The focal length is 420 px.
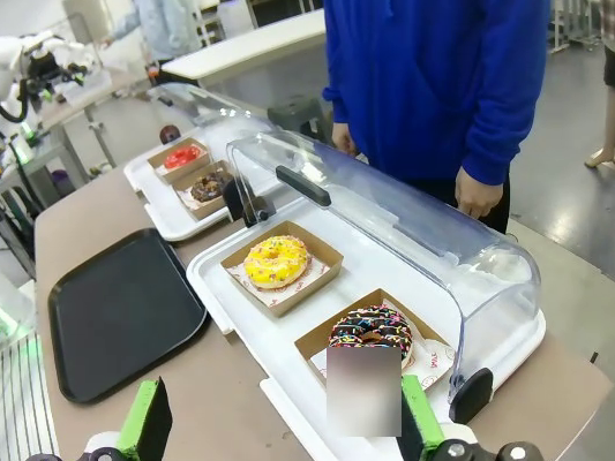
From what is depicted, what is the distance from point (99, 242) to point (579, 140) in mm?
2615

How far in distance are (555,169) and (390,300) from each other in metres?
2.025

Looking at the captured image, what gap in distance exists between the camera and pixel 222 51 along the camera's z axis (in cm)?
208.4

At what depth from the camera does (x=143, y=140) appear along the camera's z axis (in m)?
3.506

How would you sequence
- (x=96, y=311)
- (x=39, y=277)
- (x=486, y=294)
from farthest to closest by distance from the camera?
(x=39, y=277), (x=96, y=311), (x=486, y=294)

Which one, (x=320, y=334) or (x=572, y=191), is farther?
(x=572, y=191)

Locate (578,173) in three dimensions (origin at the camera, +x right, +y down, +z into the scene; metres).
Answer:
(1.481, -0.333, 1.936)

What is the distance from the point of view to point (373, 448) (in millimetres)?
376

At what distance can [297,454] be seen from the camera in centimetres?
39.4

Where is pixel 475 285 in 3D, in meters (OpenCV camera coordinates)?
(0.135, 0.043, 0.313)

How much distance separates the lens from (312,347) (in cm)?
47.6

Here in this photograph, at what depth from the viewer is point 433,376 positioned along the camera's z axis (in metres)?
0.405

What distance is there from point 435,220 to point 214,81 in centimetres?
166.4

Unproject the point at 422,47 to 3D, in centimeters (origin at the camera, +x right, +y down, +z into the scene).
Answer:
(17.9, -28.7, 59.2)

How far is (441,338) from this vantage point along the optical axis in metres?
0.432

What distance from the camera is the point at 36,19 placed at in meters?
3.745

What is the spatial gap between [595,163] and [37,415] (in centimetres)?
262.6

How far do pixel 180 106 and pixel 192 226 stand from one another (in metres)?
0.238

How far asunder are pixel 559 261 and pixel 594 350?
458 mm

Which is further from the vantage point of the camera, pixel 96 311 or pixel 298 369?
pixel 96 311

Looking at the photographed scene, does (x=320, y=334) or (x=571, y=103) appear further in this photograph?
(x=571, y=103)

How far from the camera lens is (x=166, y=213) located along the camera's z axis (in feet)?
2.691

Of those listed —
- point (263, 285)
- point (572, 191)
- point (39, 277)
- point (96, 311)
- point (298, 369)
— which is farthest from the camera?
point (572, 191)
